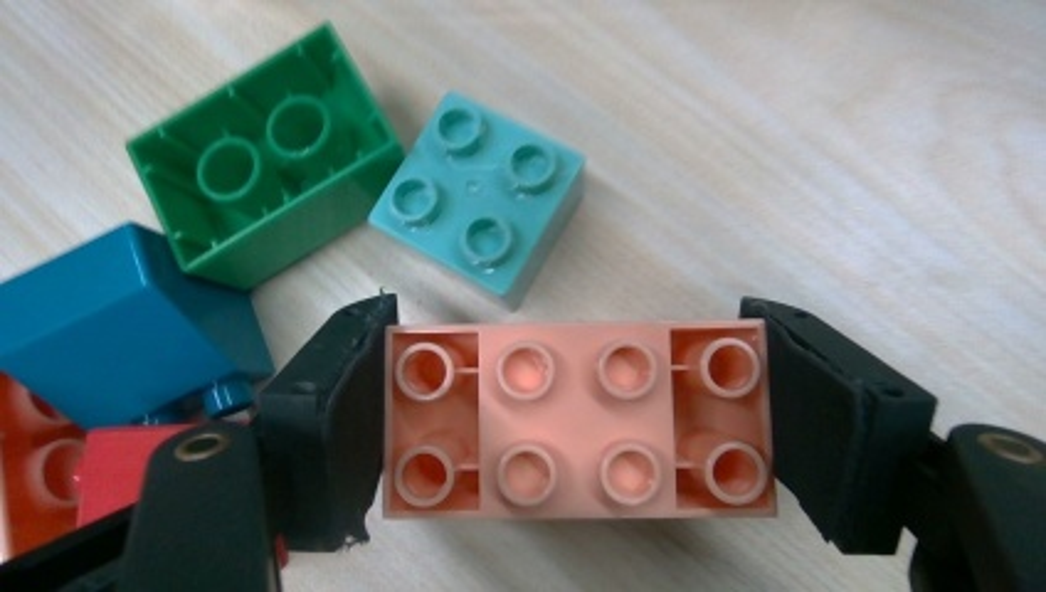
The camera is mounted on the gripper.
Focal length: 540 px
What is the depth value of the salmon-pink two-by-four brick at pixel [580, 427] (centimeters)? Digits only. 8.0
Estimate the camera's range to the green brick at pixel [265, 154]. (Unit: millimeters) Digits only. 108
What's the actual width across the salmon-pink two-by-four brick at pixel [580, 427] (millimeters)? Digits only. 28
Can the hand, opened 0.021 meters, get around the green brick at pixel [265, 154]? No.
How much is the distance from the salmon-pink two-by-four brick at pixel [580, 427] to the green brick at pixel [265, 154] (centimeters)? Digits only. 8.3
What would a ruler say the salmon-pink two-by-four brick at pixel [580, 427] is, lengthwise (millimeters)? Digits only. 59
